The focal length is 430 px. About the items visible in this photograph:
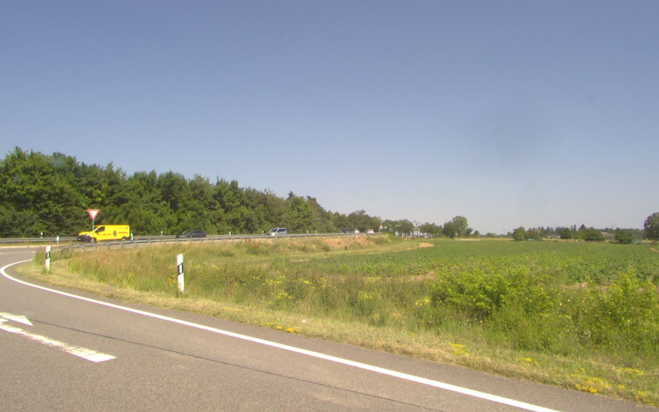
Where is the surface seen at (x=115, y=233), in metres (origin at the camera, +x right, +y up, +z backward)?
(-22.31, -2.73, -43.70)

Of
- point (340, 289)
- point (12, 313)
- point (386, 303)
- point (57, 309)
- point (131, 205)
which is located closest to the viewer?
point (12, 313)

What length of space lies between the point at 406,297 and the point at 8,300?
8627 mm

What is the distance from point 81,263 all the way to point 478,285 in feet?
53.4

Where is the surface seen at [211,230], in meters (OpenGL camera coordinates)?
(-18.93, -3.80, -67.41)

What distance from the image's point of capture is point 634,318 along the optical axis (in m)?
7.28

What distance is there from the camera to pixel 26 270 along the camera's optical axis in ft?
53.7

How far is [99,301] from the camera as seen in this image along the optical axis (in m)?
9.24

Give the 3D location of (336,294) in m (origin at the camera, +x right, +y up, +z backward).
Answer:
(0.17, -2.06, -10.22)

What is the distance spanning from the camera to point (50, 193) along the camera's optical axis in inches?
1894

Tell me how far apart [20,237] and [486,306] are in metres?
48.6

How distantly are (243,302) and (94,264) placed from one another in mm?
10216

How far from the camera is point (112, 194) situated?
2181 inches

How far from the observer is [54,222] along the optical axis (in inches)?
1891

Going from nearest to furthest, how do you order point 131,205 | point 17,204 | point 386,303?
point 386,303, point 17,204, point 131,205

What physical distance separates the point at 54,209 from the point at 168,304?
48.0m

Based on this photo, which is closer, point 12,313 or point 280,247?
point 12,313

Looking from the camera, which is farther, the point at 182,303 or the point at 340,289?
the point at 340,289

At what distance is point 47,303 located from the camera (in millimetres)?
8702

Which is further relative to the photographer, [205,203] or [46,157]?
[205,203]

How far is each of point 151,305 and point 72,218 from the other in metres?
48.5

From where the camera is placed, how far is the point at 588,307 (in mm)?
7980

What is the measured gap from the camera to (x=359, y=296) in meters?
9.61
